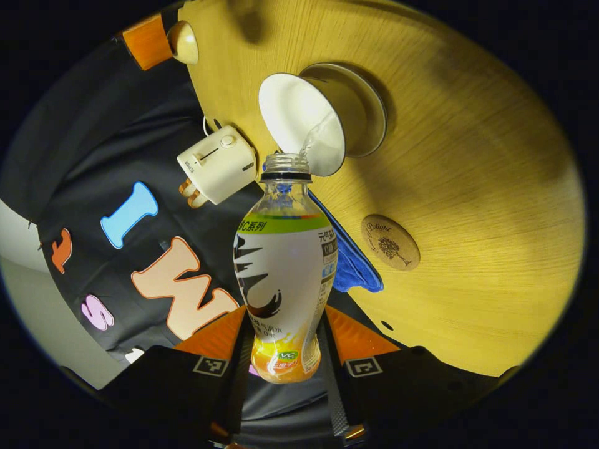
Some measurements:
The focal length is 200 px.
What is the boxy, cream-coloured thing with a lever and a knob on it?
A toy toaster

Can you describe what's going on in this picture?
A gripper with orange and black jaws is holding an open plastic bottle tipped toward a white cup, and clear liquid appears to be pouring in. The cup is on a light wooden table with a round brown disc and a bunched blue cloth nearby. Colourful letter cutouts sit on black fabric beside the table, along with a small cream toaster.

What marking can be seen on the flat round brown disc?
It has a dark tree-like design with some writing above it.

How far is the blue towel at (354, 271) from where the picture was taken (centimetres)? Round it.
It's roughly 39 centimeters from the lens.

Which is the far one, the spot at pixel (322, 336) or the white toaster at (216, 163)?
That's the white toaster at (216, 163).

